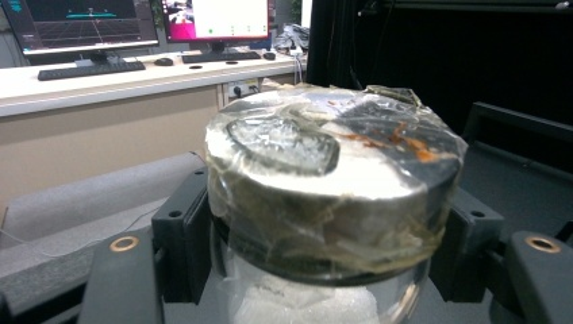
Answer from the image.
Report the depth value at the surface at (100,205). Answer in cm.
Roughly 147.8 cm
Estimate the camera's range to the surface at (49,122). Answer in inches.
Roughly 46.3 in
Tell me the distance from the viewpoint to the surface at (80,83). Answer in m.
Roughly 1.270 m
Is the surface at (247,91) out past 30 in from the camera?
Yep
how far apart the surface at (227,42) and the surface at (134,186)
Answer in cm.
Roughly 98.9 cm
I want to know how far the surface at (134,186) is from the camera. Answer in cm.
Roughly 162.8 cm
